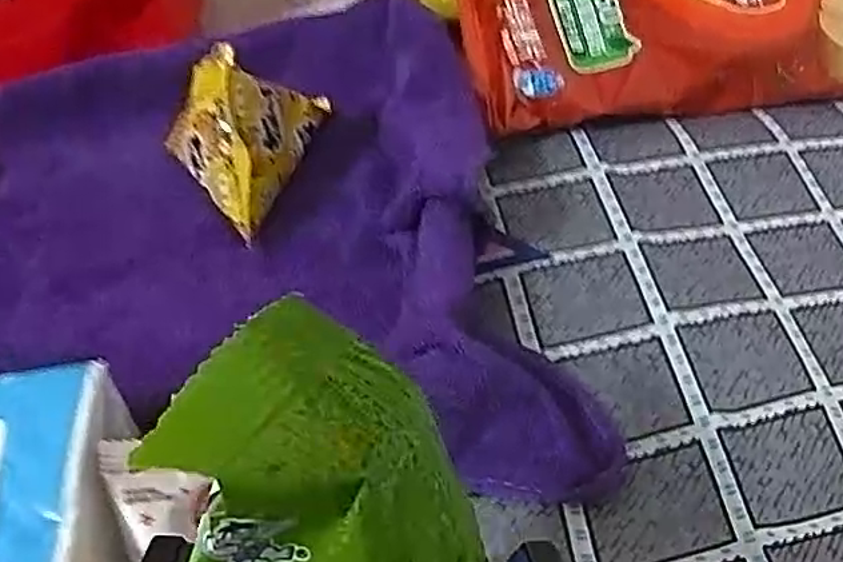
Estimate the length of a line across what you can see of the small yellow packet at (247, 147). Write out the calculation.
Real span ~ 4.8 cm
Edges: (182, 109), (291, 173)
Apparent span = sqrt((291 - 182)**2 + (173 - 109)**2) = 126 px
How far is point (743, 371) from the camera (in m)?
0.226
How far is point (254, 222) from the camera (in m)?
0.293
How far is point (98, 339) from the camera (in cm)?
28.3
